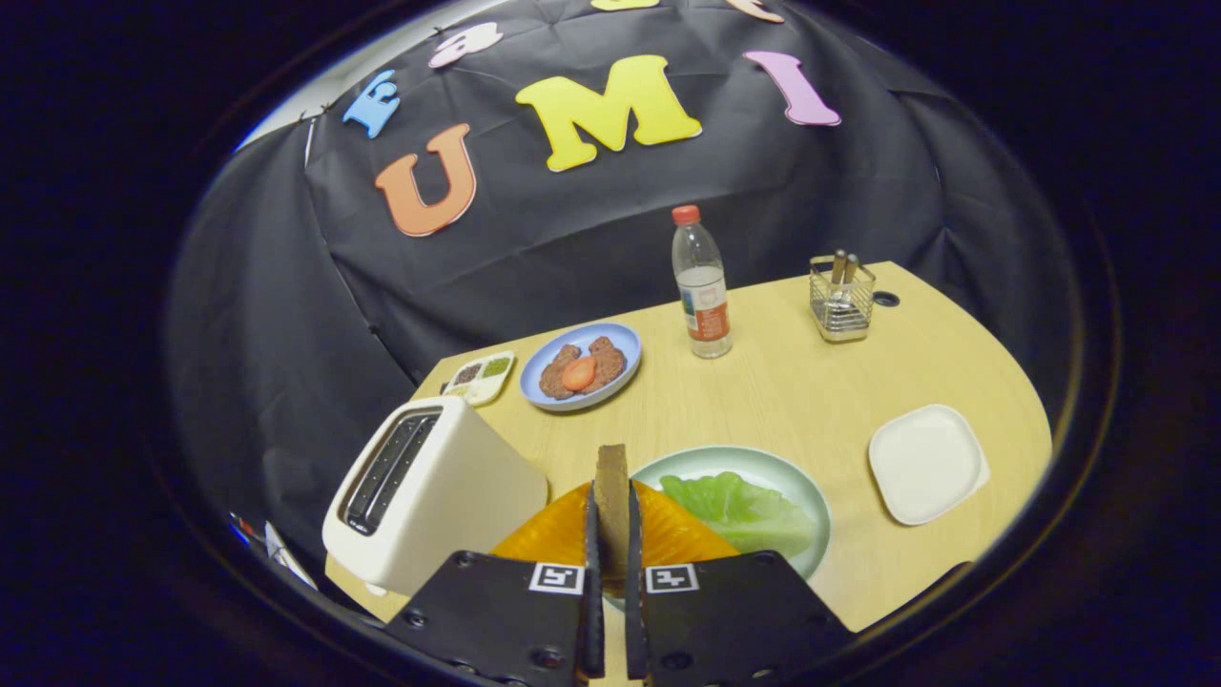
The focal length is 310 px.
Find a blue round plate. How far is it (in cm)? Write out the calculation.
Position in the image: (616, 332)
Edge pixels: (524, 396), (639, 338)
Span in pixels = sqrt((639 - 524)^2 + (396 - 338)^2) = 129 px
True span ≈ 21.3 cm
Distance from the camera = focal length * true span / span in pixels = 310 * 21.3 / 129 = 51.2 cm
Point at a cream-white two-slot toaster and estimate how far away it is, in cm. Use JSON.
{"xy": [439, 492], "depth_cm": 15.9}
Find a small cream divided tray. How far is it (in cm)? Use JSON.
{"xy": [477, 383], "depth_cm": 54.9}
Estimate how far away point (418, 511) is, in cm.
13.4
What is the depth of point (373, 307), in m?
0.729
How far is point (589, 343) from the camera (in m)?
0.553
